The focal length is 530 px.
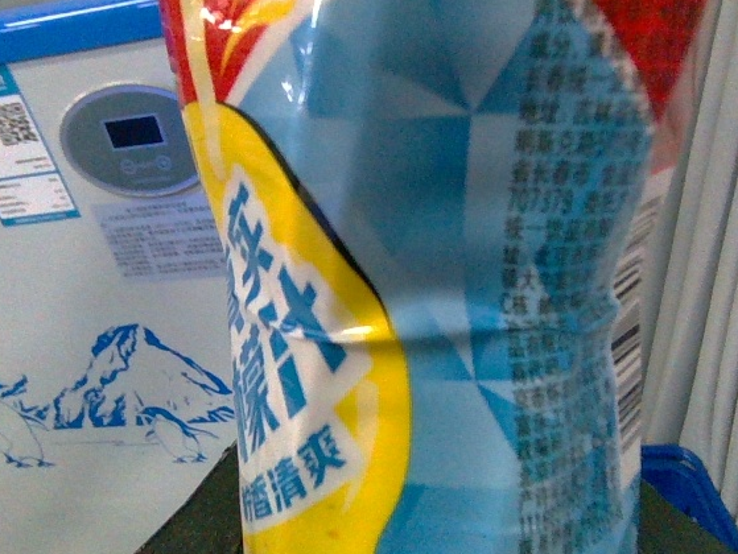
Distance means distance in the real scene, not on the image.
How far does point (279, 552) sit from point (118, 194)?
320 mm

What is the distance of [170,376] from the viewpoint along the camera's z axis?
1.399ft

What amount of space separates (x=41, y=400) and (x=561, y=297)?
502mm

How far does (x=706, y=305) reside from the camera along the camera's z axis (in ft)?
1.760

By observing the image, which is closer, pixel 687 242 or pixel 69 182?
pixel 69 182

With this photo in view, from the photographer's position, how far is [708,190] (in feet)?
1.624

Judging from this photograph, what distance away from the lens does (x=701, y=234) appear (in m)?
0.518

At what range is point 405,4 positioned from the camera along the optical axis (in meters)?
0.050

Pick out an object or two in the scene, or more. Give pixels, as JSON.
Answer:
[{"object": "drink", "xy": [441, 281]}]

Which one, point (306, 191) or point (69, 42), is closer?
point (306, 191)

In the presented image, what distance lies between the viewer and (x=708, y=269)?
0.521 metres

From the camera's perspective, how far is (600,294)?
63mm

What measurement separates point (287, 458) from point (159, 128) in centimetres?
29.0

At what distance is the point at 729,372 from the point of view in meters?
0.515

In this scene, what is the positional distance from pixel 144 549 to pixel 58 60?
312 mm

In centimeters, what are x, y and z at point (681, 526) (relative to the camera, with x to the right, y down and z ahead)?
(4.0, 3.2, 6.7)

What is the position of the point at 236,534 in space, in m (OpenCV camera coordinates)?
(-0.016, 0.031, 0.064)

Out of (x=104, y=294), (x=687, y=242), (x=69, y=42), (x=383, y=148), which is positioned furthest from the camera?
(x=687, y=242)
